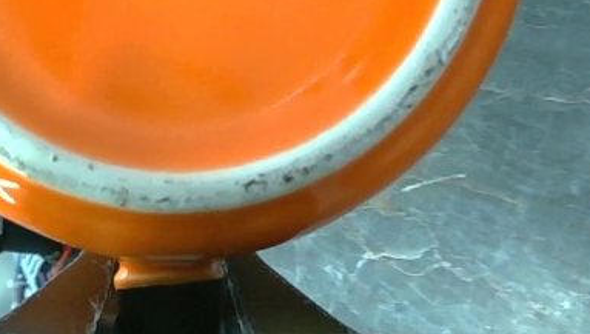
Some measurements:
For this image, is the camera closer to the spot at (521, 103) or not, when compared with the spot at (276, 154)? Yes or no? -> no
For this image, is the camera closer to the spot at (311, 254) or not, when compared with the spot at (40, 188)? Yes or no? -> no
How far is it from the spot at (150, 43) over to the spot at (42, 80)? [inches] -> ~0.6 in
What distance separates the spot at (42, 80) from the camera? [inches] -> ~3.5 in
